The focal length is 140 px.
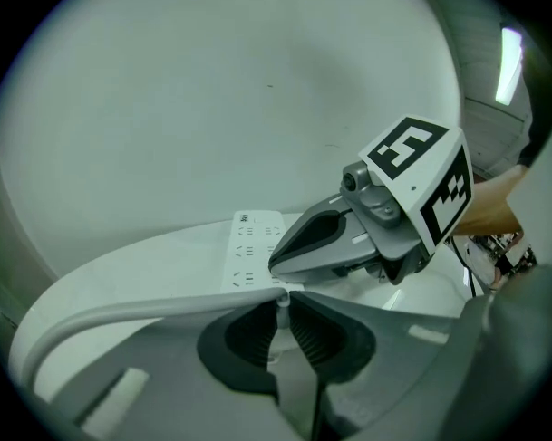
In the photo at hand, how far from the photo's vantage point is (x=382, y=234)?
7.8 centimetres

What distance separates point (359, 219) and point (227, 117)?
0.755 ft

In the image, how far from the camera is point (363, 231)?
9.4 cm

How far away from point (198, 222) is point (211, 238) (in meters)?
0.05

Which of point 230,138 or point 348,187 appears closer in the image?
point 348,187

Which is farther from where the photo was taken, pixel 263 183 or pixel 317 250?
pixel 263 183

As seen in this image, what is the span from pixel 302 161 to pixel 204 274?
0.28m

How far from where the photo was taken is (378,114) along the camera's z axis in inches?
11.08

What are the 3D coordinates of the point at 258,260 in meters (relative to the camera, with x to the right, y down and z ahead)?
(-0.020, 0.045, 0.152)

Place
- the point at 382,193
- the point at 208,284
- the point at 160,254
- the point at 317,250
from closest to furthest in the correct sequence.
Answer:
the point at 382,193 < the point at 317,250 < the point at 208,284 < the point at 160,254

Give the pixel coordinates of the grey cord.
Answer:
(124, 309)

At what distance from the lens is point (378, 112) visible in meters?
0.28

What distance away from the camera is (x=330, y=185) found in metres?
0.35

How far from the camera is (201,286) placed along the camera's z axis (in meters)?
0.16

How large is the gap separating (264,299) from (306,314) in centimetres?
3.1

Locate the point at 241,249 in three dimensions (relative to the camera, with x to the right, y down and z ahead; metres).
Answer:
(-0.042, 0.035, 0.162)

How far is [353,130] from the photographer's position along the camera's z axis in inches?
11.20

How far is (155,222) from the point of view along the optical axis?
0.689 feet
